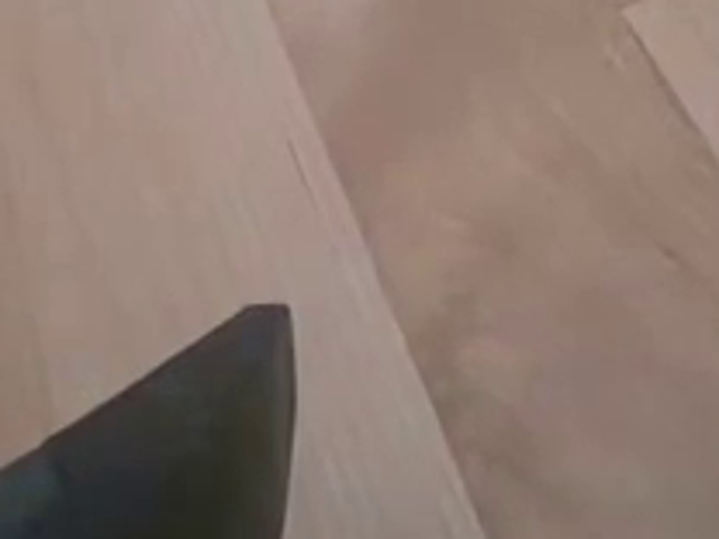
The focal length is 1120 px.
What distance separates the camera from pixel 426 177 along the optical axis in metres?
0.15

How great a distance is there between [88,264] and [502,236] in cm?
5.8

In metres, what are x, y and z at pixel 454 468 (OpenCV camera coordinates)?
(0.012, 0.024, 0.135)

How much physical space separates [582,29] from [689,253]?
4.0 cm

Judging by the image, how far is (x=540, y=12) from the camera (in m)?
0.17

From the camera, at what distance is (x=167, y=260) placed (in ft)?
0.52

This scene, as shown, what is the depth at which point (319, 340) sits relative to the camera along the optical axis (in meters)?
0.15

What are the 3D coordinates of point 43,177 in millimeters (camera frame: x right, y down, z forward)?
(-46, -14, 169)

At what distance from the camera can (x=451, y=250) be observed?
0.15 meters

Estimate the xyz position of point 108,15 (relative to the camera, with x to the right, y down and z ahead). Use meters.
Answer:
(-0.040, -0.041, 0.182)

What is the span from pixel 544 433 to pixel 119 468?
7.0cm

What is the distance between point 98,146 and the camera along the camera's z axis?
0.556 feet

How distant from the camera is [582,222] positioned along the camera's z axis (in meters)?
0.15

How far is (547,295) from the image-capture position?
0.14 metres

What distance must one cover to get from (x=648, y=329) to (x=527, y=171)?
0.03 metres

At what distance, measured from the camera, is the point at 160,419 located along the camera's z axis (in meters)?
0.08

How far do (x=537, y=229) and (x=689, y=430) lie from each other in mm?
33

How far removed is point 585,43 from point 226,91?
5.4 cm
